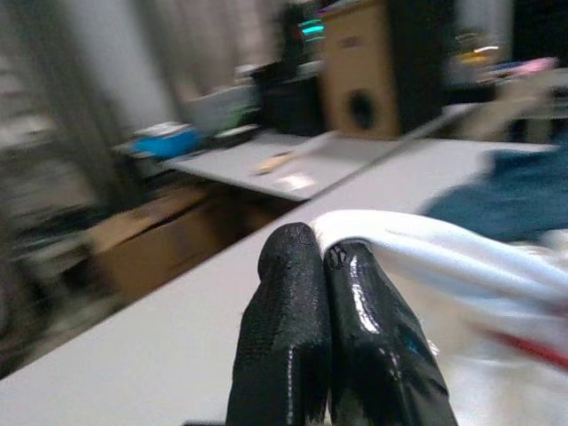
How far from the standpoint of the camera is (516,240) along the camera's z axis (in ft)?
1.416

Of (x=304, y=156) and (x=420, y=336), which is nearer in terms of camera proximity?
(x=420, y=336)

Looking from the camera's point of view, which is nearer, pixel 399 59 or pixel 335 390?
pixel 335 390

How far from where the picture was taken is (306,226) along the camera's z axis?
0.088 m

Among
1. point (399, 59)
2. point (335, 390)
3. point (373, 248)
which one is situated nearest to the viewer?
point (335, 390)

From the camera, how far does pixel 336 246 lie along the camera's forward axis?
0.269 feet

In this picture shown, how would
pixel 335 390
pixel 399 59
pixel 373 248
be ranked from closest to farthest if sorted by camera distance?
pixel 335 390
pixel 373 248
pixel 399 59

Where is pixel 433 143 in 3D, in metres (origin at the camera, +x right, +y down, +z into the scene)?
(0.354, -0.167, 0.849)

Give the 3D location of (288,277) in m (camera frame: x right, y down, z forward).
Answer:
(0.001, 0.012, 0.069)

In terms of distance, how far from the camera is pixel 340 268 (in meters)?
0.074

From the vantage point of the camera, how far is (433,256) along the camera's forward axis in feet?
0.322

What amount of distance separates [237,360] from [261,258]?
0.029m

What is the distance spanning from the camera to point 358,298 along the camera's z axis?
0.213ft

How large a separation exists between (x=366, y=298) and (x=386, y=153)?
0.842 meters

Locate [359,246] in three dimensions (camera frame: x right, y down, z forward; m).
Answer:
(0.017, 0.007, 0.081)

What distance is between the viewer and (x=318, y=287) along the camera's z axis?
2.65 inches

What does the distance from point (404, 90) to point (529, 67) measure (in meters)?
0.693

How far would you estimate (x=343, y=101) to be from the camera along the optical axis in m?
0.992

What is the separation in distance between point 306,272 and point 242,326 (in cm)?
1.6

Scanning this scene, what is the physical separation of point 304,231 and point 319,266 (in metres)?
0.013

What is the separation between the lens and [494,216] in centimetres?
48.8
